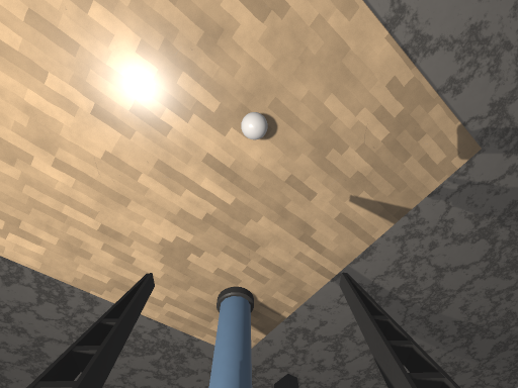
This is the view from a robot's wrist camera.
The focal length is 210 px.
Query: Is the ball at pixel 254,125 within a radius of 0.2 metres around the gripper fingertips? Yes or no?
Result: no
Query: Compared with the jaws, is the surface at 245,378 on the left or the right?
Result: left
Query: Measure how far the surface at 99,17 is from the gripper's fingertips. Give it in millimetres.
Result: about 407 millimetres
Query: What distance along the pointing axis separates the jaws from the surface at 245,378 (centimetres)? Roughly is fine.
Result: about 12 centimetres
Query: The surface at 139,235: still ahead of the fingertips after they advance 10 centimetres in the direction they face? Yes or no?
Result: yes
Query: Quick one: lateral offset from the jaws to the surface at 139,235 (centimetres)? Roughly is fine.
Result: 23 centimetres left
